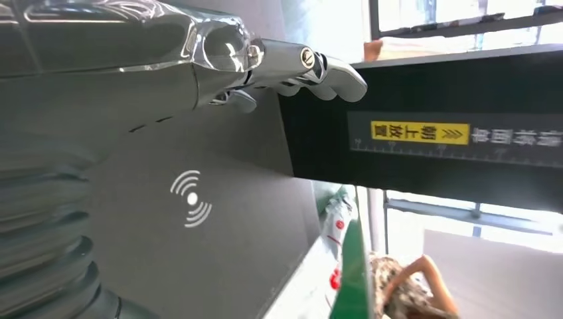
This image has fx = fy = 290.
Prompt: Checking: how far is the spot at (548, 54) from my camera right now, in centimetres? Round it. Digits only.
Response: 20

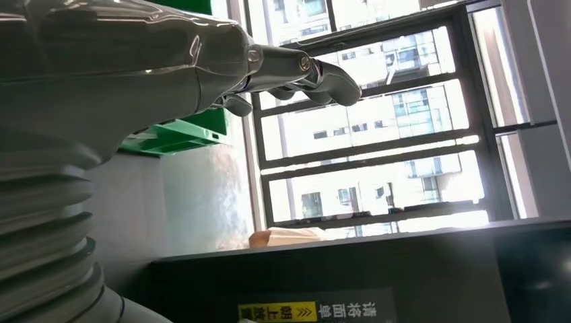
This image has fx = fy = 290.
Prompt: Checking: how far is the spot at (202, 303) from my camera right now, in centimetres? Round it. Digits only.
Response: 32

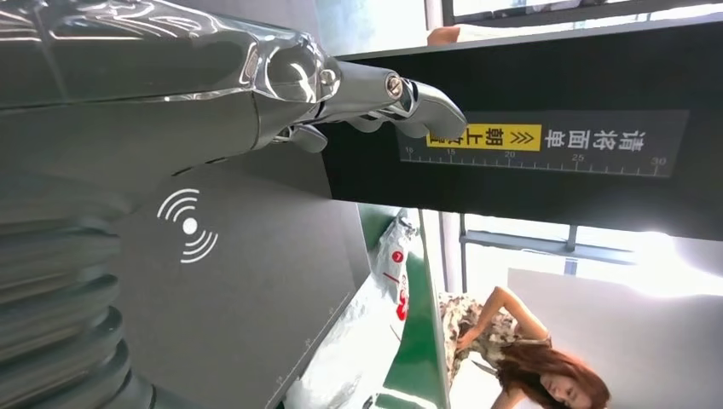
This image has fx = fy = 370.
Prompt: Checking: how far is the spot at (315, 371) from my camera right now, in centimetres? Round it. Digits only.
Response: 36

